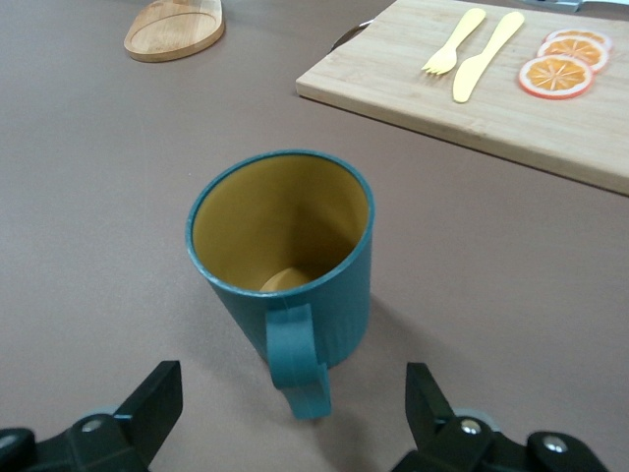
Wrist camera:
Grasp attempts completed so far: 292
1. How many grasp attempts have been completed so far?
So far, 292 grasp attempts have been completed.
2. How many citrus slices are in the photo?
Three slices
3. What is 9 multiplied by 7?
9 multiplied by 7 is 63.
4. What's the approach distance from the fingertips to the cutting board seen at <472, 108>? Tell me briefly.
About 0.176 m.
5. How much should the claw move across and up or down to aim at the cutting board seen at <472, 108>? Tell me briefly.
About 0.143 m to the right and 0.161 m up.
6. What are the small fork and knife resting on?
A wooden board
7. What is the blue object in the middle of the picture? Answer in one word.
Mug
